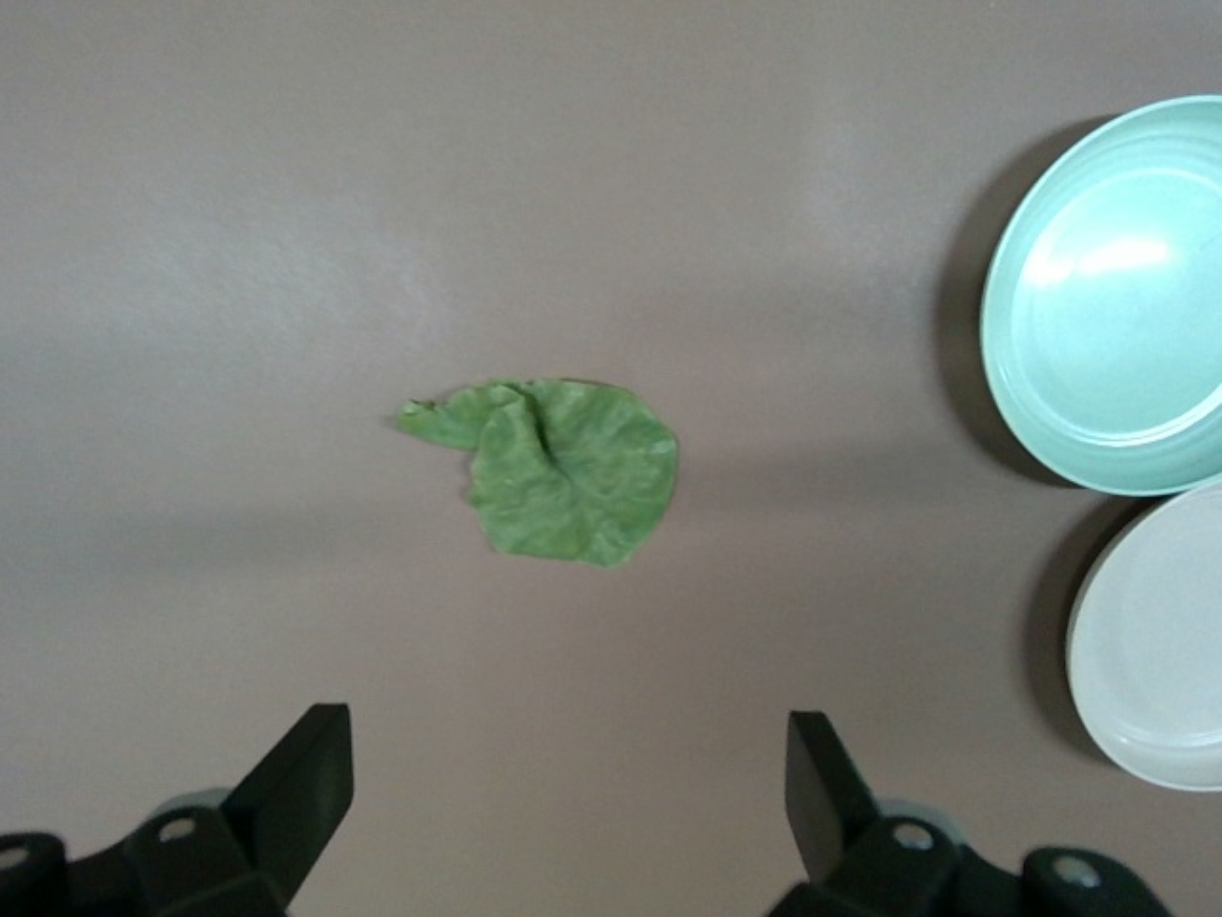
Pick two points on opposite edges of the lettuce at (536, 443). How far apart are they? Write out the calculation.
Real size ≈ 9.7 cm
Endpoints: (521, 555), (545, 381)
Size in pixels = √((545 − 521)² + (555 − 381)²) = 176 px
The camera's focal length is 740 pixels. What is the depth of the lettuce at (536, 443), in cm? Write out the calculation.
Distance from the camera = focal length × real size ÷ size in pixels = 740 × 9.7 ÷ 176 = 40.8 cm
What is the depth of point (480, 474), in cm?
39.6
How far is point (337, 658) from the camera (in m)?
0.425
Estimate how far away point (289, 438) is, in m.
0.395
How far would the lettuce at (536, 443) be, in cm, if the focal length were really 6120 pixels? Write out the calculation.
Distance from the camera = focal length × real size ÷ size in pixels = 6120 × 9.7 ÷ 176 = 337.3 cm
